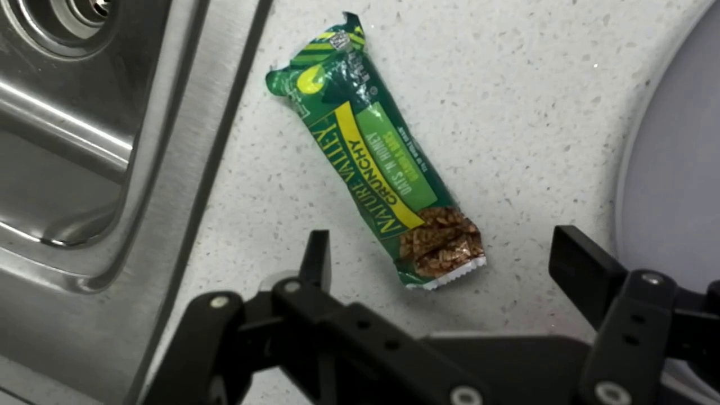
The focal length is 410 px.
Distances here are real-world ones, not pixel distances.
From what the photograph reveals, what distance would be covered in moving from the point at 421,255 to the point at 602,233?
3.51 inches

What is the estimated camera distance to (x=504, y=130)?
0.196m

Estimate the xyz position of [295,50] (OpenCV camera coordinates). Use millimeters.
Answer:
(-33, -74, 201)

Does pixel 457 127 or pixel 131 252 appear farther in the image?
pixel 131 252

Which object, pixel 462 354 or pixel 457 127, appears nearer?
pixel 462 354

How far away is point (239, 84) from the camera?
210mm

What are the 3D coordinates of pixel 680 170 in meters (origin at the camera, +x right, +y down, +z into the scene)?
(0.144, -0.015, 0.186)

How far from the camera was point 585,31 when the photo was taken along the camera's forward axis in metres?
0.180

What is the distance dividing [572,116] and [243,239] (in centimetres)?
18.1

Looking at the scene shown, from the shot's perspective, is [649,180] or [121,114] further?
[121,114]

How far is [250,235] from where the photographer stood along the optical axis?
234 millimetres

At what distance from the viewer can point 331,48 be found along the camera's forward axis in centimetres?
18.3

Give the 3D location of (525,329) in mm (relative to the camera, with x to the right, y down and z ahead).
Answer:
(88, 69, 223)

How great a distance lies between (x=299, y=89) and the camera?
0.183m

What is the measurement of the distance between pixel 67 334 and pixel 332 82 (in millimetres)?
246

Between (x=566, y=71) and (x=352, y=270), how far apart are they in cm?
14.4

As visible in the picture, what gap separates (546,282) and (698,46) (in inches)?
4.82

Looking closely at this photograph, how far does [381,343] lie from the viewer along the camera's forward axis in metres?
0.087

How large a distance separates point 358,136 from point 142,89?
0.420 ft

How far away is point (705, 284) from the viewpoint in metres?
0.199

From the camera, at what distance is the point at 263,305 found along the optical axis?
0.380 feet

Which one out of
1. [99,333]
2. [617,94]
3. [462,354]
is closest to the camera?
[462,354]

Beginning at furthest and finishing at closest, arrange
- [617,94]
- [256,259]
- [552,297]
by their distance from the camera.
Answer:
[256,259], [552,297], [617,94]
